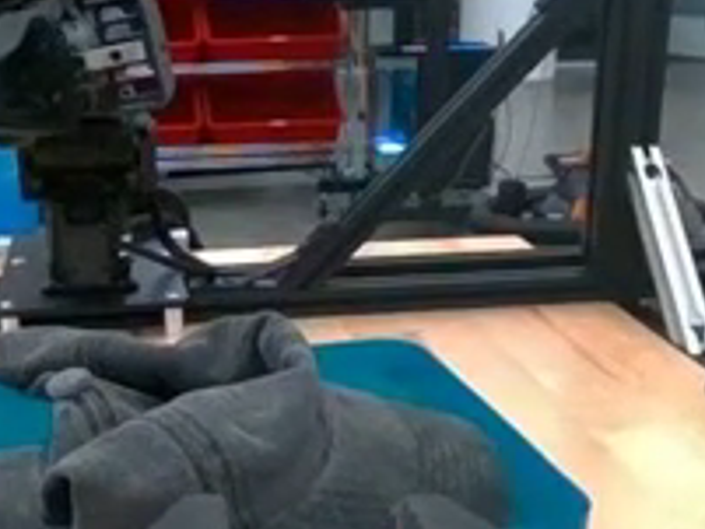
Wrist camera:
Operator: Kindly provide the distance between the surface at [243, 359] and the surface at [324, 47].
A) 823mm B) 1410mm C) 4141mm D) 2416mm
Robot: C
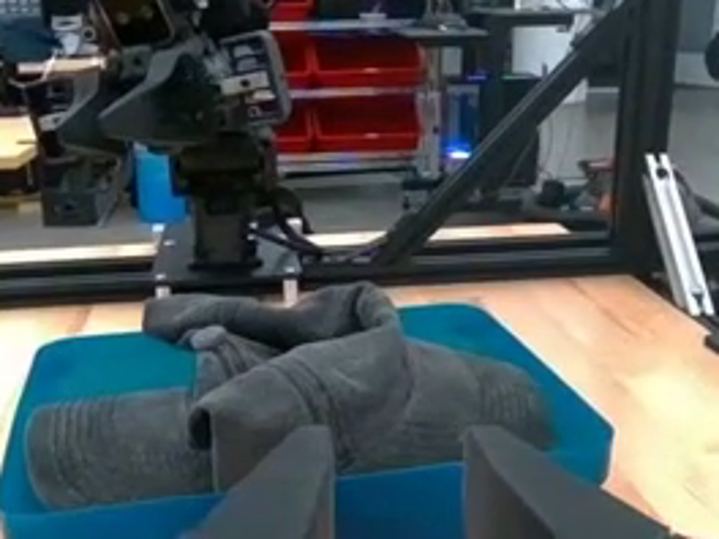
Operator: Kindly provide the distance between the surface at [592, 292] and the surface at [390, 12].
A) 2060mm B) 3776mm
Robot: B
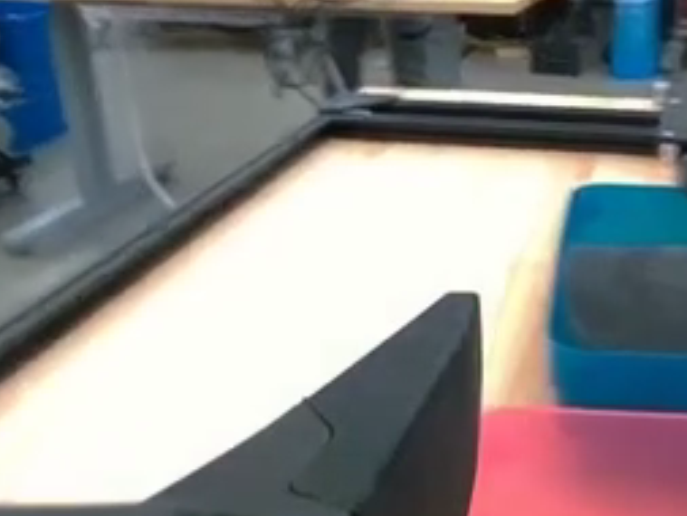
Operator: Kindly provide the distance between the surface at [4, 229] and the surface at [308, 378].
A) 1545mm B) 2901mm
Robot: B
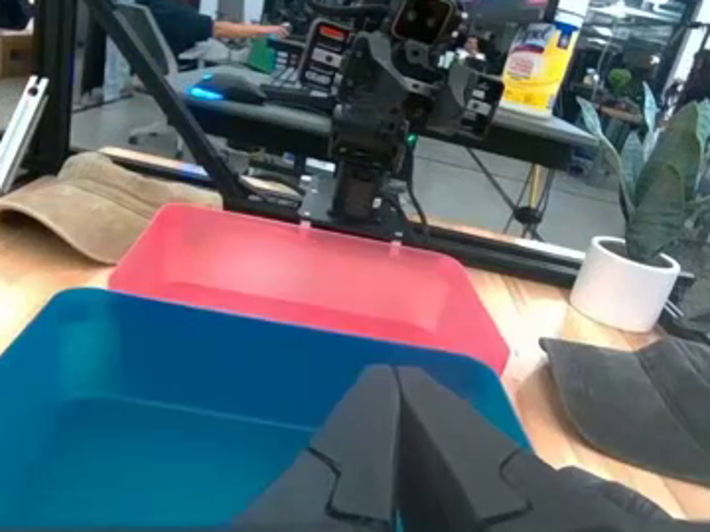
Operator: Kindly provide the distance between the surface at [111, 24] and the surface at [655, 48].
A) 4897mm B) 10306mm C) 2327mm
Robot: A
